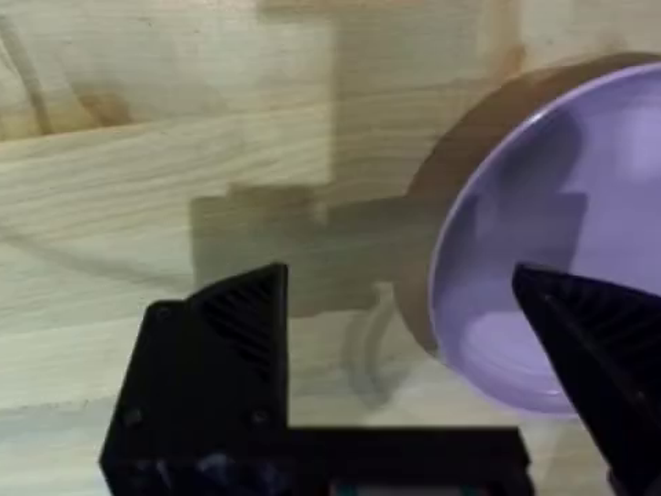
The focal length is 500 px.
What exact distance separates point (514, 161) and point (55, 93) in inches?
8.02

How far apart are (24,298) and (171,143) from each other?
10.7cm

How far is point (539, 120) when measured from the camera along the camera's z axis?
224 mm

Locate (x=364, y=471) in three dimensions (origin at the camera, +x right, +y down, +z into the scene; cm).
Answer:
(0.7, 4.9, 11.0)

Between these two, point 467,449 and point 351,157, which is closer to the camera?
point 467,449

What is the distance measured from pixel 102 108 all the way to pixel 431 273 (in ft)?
0.528

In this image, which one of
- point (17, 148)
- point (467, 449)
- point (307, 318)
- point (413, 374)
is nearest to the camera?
point (467, 449)

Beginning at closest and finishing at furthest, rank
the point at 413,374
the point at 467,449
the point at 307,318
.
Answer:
the point at 467,449
the point at 307,318
the point at 413,374

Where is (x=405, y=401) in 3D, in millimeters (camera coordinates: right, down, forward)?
(42, 88, 290)

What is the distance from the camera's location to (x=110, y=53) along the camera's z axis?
0.201 metres

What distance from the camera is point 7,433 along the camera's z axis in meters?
0.260

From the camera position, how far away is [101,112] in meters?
0.209

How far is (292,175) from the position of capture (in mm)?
232

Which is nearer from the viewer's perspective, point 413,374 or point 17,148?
point 17,148

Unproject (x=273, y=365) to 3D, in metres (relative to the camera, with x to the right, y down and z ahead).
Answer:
(-0.016, 0.032, 0.137)

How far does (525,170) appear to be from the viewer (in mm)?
238

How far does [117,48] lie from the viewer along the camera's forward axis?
0.660 feet

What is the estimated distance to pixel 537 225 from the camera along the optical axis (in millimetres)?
233

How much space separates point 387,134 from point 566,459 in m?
0.238

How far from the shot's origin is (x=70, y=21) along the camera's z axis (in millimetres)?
195

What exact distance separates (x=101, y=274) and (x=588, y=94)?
9.19 inches

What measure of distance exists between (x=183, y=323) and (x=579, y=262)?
0.607 feet
